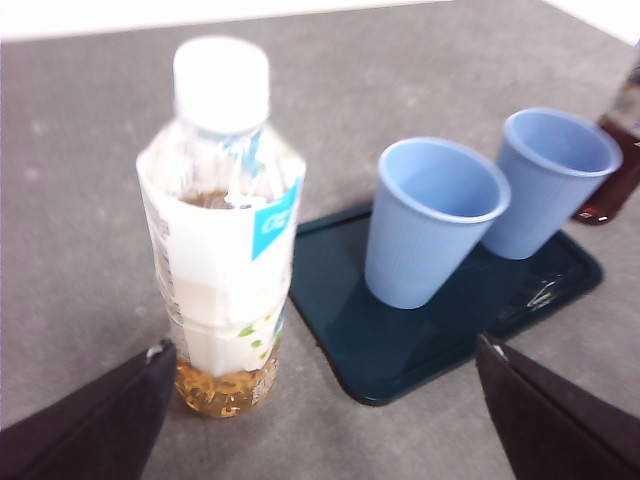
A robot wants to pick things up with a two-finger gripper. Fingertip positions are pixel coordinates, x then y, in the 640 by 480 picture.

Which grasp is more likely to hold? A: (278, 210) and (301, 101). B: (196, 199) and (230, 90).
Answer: B

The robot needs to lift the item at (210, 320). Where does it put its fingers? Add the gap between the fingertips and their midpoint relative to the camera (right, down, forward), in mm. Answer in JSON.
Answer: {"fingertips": [[131, 182], [315, 123]], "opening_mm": 74, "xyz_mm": [-33, -32, 161]}

